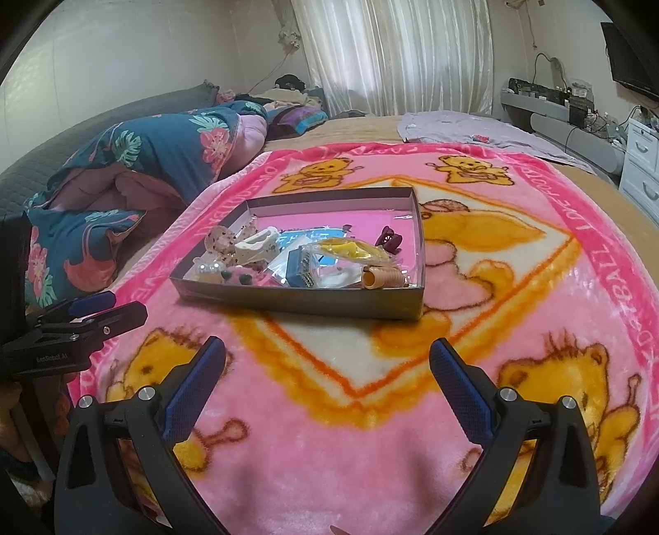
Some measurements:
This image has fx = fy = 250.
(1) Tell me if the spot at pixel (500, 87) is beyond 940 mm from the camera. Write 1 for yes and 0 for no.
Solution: 1
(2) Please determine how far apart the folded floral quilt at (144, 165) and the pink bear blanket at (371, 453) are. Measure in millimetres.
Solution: 666 mm
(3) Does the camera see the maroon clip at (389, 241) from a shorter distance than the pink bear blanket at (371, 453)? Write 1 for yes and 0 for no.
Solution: 0
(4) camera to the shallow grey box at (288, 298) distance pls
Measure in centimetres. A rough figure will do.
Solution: 23 cm
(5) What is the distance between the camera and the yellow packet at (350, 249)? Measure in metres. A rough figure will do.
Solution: 0.22 m
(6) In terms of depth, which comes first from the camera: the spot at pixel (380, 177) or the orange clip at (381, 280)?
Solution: The orange clip at (381, 280)
